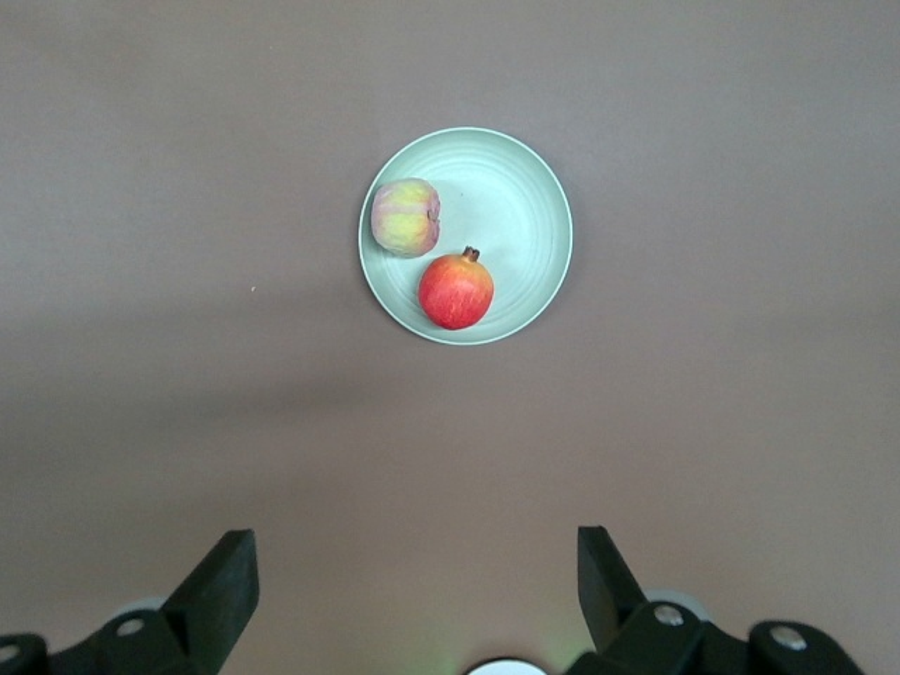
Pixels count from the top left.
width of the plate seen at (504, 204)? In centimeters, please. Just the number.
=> 22.5
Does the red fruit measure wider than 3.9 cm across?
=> Yep
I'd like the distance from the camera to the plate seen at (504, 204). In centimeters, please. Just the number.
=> 58.4
